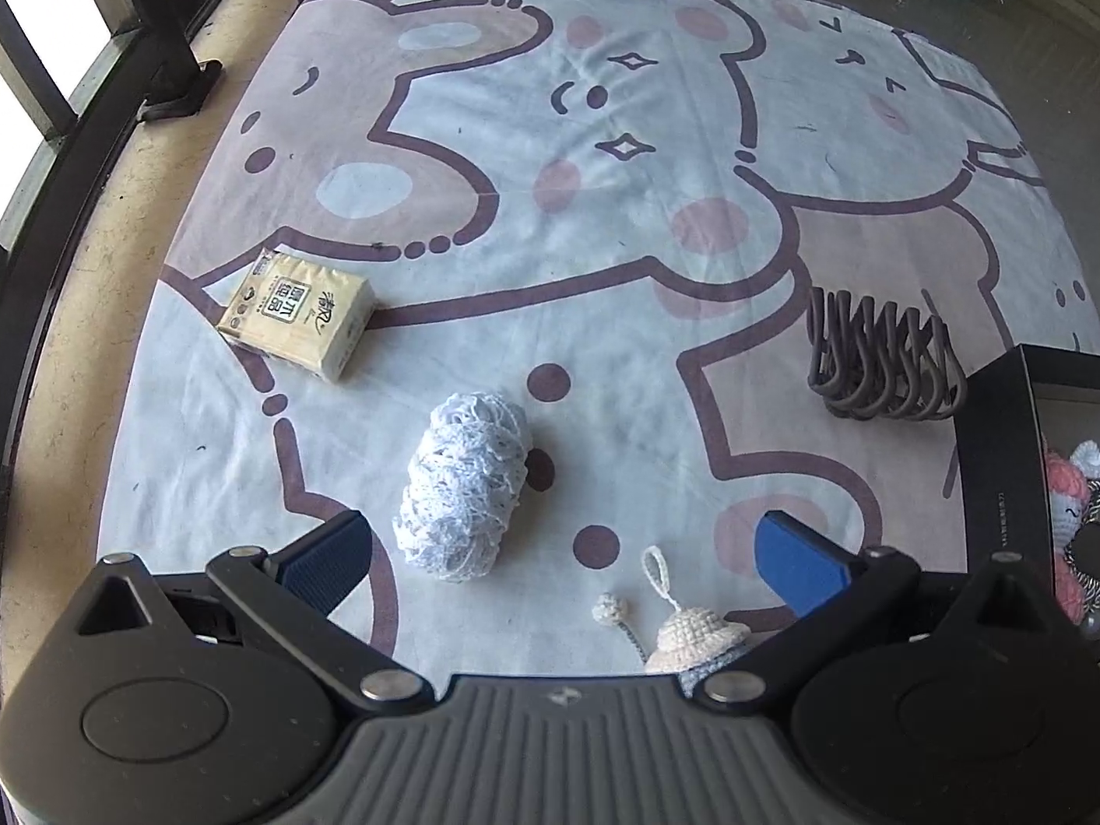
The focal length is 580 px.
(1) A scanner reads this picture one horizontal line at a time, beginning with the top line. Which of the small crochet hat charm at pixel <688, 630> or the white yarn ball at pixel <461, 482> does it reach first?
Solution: the white yarn ball
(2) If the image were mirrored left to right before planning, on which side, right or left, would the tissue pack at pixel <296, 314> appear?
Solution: right
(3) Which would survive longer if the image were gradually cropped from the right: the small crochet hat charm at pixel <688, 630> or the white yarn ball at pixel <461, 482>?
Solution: the white yarn ball
